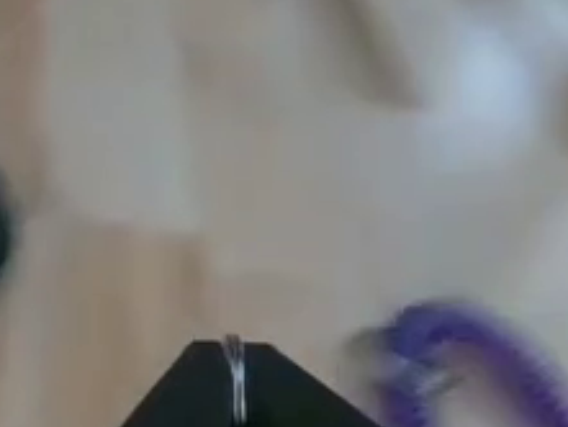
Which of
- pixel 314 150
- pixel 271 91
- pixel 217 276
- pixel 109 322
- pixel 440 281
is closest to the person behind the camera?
pixel 109 322

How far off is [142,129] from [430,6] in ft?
0.60

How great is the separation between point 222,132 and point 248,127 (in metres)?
0.01

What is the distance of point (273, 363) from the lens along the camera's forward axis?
9.8cm

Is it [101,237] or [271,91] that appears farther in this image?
[271,91]

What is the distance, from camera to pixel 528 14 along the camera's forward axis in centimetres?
39.6

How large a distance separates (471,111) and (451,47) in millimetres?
50

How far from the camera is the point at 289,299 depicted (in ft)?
0.64

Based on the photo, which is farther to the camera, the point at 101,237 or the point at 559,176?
the point at 559,176

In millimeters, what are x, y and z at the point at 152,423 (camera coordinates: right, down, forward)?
(-13, 20, 78)

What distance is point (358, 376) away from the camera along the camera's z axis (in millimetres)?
184

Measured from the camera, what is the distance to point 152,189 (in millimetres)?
211

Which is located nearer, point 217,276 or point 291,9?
point 217,276

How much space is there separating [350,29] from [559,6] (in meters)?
0.14

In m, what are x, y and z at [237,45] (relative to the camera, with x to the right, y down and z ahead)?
(-0.017, -0.058, 0.289)

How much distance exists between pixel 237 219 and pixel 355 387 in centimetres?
5.5

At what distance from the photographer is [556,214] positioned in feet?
0.87

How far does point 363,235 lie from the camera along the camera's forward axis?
225 millimetres

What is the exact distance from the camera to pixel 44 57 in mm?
244

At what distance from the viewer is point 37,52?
245mm

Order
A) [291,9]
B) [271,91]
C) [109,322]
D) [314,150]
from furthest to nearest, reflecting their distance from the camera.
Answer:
[291,9], [271,91], [314,150], [109,322]

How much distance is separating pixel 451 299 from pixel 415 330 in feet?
0.10

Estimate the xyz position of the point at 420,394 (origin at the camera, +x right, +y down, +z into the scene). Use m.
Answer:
(0.027, 0.037, 0.176)
